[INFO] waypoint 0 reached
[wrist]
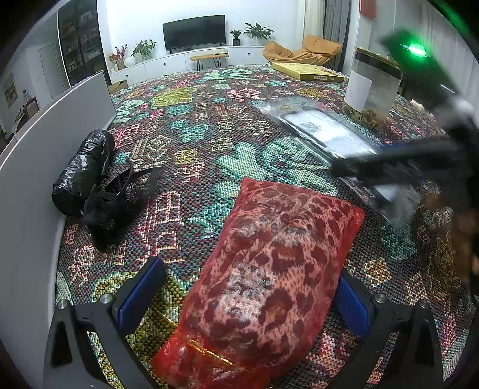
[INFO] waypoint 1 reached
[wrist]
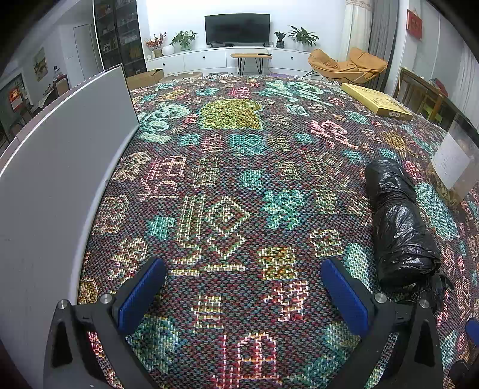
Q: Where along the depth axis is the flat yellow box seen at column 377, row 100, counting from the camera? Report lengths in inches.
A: 11.7 inches
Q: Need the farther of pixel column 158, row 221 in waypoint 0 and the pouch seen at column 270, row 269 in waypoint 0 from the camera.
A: Pixel column 158, row 221 in waypoint 0
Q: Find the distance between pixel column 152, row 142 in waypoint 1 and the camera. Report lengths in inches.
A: 8.1 inches
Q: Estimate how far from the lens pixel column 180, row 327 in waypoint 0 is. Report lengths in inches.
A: 2.5 inches
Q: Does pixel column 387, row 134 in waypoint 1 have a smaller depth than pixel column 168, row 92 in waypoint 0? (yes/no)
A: Yes
